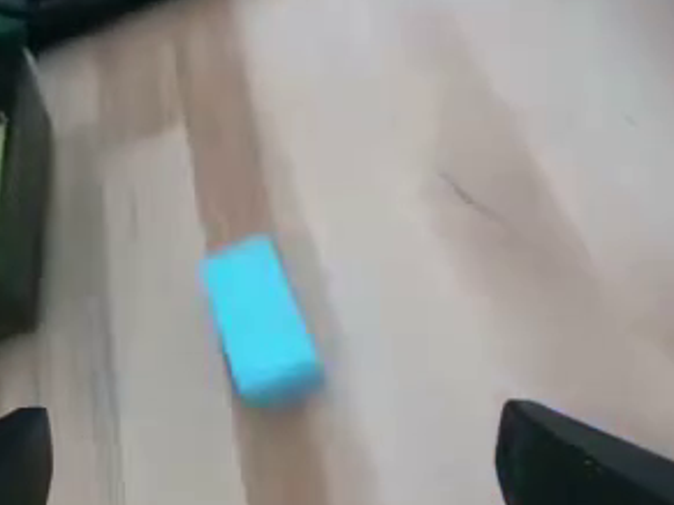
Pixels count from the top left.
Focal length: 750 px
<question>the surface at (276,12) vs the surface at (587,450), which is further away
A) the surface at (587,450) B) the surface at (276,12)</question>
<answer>B)</answer>
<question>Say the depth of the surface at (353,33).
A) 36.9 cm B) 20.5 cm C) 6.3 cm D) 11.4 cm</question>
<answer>A)</answer>
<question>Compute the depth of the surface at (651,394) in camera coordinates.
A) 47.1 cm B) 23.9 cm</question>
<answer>B)</answer>
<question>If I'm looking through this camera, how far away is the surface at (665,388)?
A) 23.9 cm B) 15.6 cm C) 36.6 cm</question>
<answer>A)</answer>
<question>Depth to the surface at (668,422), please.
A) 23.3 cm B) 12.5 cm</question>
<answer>A)</answer>
